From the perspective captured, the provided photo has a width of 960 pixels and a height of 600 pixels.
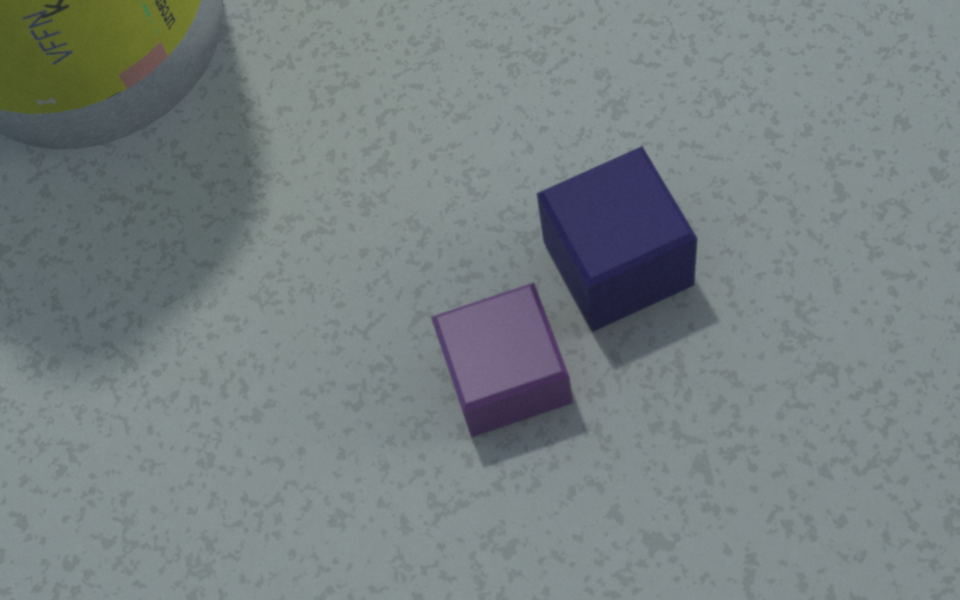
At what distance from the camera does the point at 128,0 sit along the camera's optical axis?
290 millimetres

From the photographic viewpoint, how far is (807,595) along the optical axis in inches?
10.25

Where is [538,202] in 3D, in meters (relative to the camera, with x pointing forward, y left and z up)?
(0.279, -0.012, 0.019)

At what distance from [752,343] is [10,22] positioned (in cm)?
16.1

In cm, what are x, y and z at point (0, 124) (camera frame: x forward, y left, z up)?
(31.8, 10.8, 4.0)

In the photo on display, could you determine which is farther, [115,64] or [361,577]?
[115,64]

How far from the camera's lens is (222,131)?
0.32m

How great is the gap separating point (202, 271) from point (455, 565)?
86mm

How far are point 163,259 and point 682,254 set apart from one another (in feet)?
0.37

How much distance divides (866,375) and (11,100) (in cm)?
18.8

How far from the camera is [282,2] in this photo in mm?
332

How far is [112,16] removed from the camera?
0.29 metres

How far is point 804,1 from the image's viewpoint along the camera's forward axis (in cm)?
31.6

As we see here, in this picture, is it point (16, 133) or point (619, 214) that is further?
point (16, 133)

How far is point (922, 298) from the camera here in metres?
0.28

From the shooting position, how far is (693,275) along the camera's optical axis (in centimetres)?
28.4

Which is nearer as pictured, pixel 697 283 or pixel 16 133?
pixel 697 283
